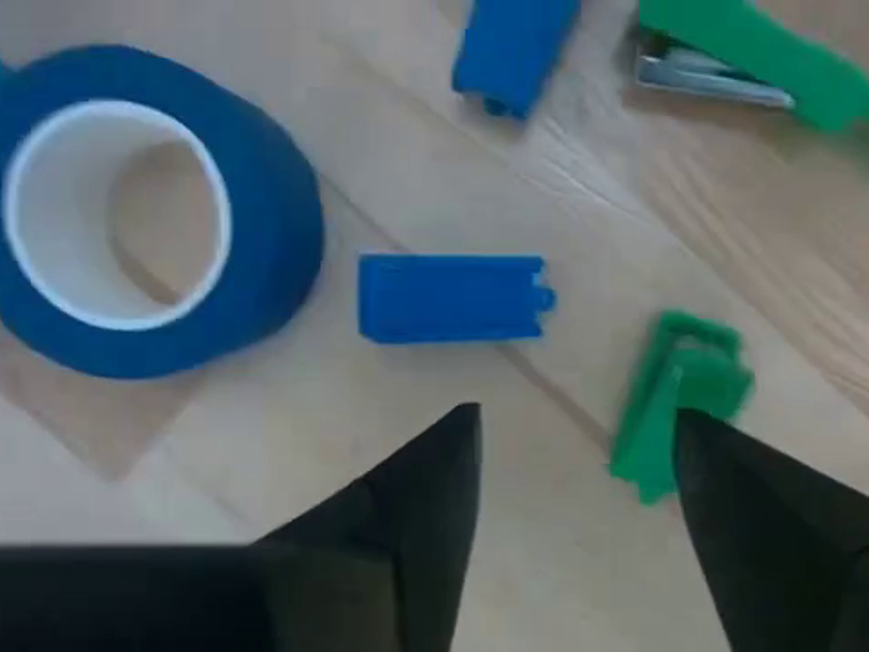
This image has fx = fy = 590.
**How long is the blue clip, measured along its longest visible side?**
~4.0 cm

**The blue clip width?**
~1.7 cm

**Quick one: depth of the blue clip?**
~11.5 cm

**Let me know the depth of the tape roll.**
~13.4 cm

